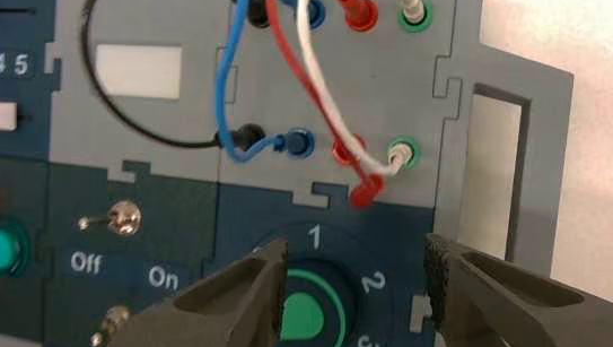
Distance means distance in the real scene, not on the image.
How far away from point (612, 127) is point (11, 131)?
1.056ft

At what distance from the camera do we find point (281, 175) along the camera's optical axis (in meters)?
0.217

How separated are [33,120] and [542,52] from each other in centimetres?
27.6

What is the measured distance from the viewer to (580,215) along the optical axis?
0.838 feet

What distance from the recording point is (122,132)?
0.242m

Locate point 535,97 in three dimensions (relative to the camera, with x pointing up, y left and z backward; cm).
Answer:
(3.0, -8.9, -18.2)

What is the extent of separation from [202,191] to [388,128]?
92 mm

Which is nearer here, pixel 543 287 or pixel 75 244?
pixel 543 287

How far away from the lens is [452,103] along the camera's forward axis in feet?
0.628

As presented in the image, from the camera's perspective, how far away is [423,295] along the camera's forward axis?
19.9cm

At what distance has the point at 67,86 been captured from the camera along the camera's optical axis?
9.88 inches

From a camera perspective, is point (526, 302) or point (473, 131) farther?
point (473, 131)

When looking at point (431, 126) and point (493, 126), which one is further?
point (493, 126)

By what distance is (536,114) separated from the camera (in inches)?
7.16

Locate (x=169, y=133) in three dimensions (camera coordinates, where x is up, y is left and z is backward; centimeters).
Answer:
(1.9, 6.5, -23.4)

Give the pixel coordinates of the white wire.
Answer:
(305, 31)

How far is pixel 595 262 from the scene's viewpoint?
25.4 cm
